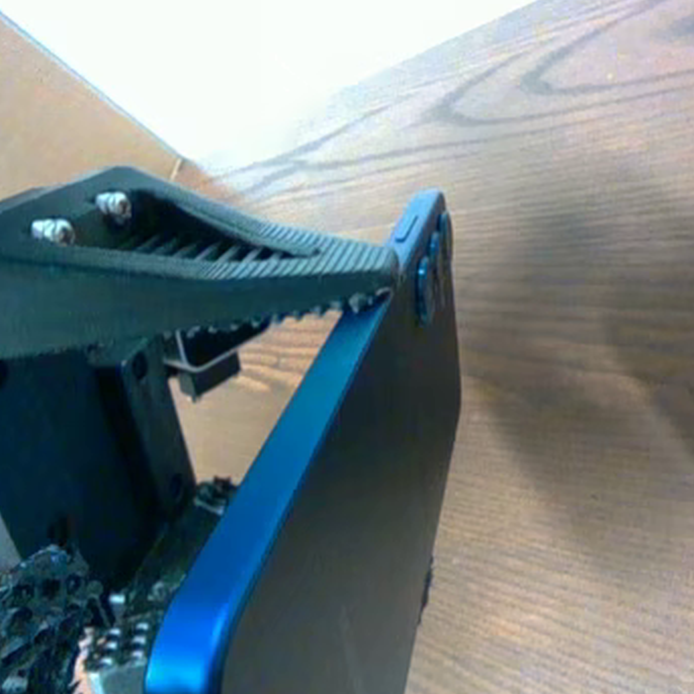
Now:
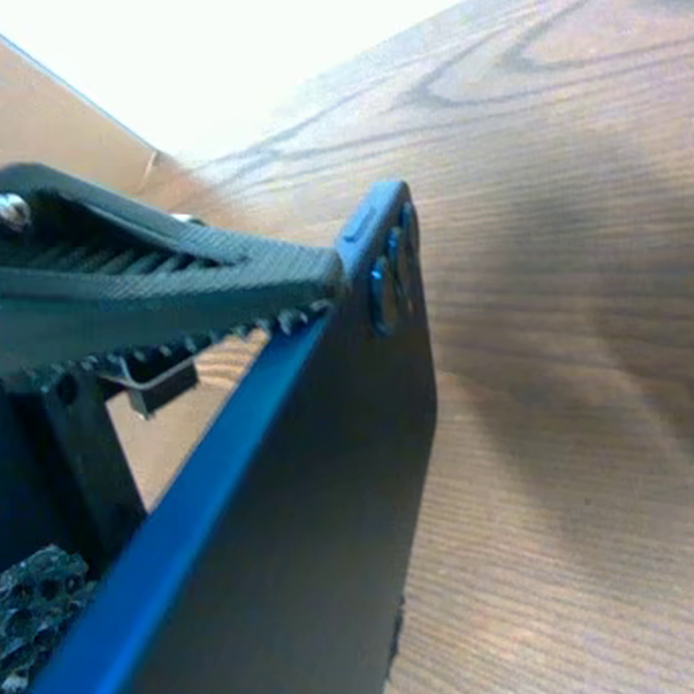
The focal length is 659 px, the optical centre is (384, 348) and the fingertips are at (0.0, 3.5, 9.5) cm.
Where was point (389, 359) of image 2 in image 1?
[429, 346]
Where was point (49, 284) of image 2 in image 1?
[161, 266]
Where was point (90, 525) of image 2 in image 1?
[153, 490]
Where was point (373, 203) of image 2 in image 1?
[416, 209]
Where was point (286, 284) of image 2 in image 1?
[355, 272]
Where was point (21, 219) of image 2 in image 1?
[124, 213]
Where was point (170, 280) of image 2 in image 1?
[259, 266]
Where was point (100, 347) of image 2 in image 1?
[200, 319]
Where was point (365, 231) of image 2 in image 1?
[411, 234]
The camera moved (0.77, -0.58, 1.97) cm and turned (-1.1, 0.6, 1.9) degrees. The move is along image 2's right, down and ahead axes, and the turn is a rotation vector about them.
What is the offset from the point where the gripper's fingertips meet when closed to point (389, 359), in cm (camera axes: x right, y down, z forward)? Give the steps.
In image 1: (429, 346)
Lens distortion: small
Without the rotation = (429, 346) rotated by (1.1, -0.6, -1.9) degrees = (422, 332)
Shift in x = 422 - 389 = 33 px
Pixels from centre = 422 - 384 = 38 px
Depth = (focal length * move right - pixels from centre * move ahead) / shift = (659 * 0.77 - 38 * 1.97) / 33 = (507.43 - 74.86) / 33 = 432.57 / 33 = 13.1 cm
Right of the camera = (x - centre x) * depth / focal length = (389 - 384) * 13.1 / 659 = 0.1 cm
Down from the camera = (y - centre y) * depth / focal length = (359 - 348) * 13.1 / 659 = 0.2 cm
Offset = (right, down, depth) - fingertips = (0.1, 0.2, 13.1) - (0.0, 3.5, 9.5) = (0.1, -3.3, 3.6) cm
Would the fingertips close on that exact spot? no
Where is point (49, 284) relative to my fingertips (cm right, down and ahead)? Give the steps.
In image 1: (161, 266)
Lens distortion: small
Without the rotation = (161, 266) rotated by (1.1, -0.6, -1.9) degrees = (150, 260)
Shift in x = 150 - 49 = 101 px
Pixels from centre = 150 - 384 = -234 px
Depth = (focal length * move right - pixels from centre * move ahead) / shift = (659 * 0.77 - (-234) * 1.97) / 101 = (507.43 - (-460.98)) / 101 = 968.41 / 101 = 9.6 cm
Right of the camera = (x - centre x) * depth / focal length = (49 - 384) * 9.6 / 659 = -4.9 cm
Down from the camera = (y - centre y) * depth / focal length = (284 - 348) * 9.6 / 659 = -0.9 cm
Offset = (right, down, depth) - fingertips = (-4.9, -0.9, 9.6) - (0.0, 3.5, 9.5) = (-4.9, -4.4, 0.1) cm
Would the fingertips close on that exact spot? no
